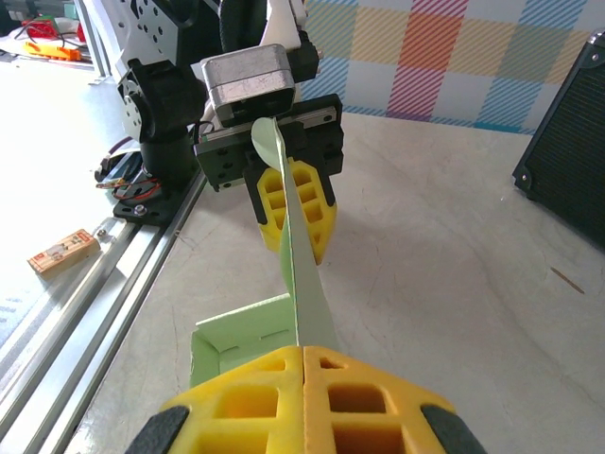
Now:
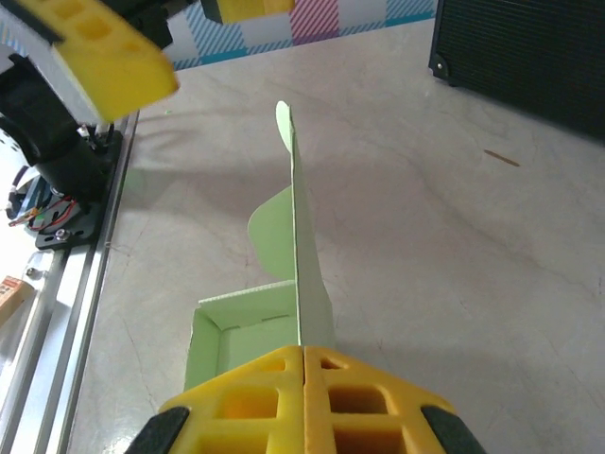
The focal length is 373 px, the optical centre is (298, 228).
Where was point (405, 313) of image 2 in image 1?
[444, 396]
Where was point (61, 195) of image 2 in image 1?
[149, 175]
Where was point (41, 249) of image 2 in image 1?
[116, 216]
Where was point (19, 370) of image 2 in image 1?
[64, 318]
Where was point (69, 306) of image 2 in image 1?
[125, 277]
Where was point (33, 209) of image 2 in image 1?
[120, 179]
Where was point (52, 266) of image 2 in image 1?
[121, 235]
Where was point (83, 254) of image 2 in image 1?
[151, 234]
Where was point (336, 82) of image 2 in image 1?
[420, 161]
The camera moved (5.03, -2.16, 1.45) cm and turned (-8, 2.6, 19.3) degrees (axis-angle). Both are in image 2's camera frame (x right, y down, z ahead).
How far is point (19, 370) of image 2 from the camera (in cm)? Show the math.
Match in image 1: (64, 318)
Lens distortion: small
With the camera's turn undone = (64, 318) rotated by (8, -2.6, -19.3) degrees = (84, 341)
Shift in x = 84 - 19 = 65 px
Pixels from centre = 84 - 298 = -214 px
Depth = (focal length × move right - pixels from centre × move ahead) / shift = (373 × 5.03 - (-214) × 1.45) / 65 = (1876.19 - (-310.3)) / 65 = 2186.49 / 65 = 33.6 cm
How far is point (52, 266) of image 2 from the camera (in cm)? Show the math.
Match in image 1: (121, 235)
Lens distortion: small
With the camera's turn undone = (121, 235) rotated by (8, -2.6, -19.3) degrees = (105, 246)
Shift in x = 105 - 52 = 53 px
Pixels from centre = 105 - 298 = -193 px
Depth = (focal length × move right - pixels from centre × move ahead) / shift = (373 × 5.03 - (-193) × 1.45) / 53 = (1876.19 - (-279.85)) / 53 = 2156.04 / 53 = 40.7 cm
